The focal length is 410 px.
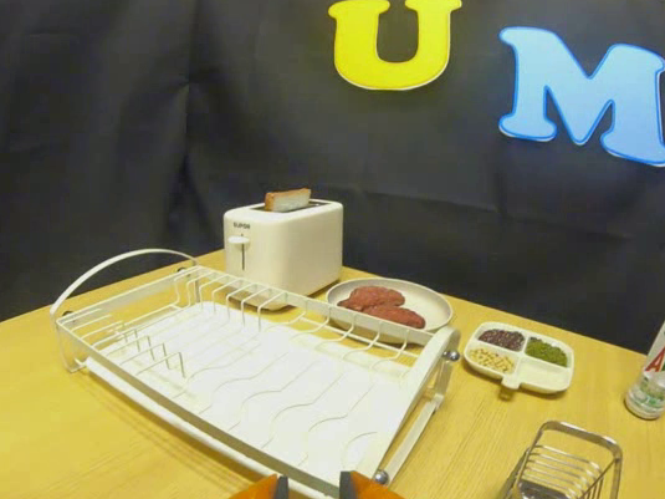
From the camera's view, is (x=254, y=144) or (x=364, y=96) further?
(x=254, y=144)

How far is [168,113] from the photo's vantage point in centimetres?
98.4

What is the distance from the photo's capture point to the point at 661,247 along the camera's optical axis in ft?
1.94

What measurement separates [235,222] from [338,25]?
628 millimetres

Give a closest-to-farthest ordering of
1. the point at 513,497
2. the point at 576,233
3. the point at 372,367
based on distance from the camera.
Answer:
the point at 513,497 → the point at 372,367 → the point at 576,233

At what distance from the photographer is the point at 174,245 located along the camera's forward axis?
43.11 inches

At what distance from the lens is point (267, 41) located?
2.984ft

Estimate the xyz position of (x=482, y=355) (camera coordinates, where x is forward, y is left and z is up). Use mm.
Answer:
(497, -202, -154)

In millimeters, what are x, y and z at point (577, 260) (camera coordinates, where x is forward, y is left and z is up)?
(690, -473, -4)

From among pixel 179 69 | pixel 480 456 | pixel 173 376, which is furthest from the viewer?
pixel 179 69

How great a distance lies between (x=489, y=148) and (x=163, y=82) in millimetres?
820

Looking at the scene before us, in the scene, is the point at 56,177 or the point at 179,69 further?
the point at 179,69

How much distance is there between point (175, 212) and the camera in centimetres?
107.7

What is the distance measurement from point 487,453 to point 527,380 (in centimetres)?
15.0

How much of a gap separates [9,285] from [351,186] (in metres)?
0.85

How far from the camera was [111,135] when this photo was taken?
2.876 ft

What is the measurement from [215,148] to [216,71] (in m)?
0.26

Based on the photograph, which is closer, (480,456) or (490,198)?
(480,456)

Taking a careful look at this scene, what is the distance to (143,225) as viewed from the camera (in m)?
1.01

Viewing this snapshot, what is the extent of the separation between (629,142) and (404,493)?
0.76 m

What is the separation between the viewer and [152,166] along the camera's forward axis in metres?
0.99

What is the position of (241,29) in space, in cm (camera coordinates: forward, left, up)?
(93.3, 23.0, 69.9)

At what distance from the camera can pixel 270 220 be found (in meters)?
0.58
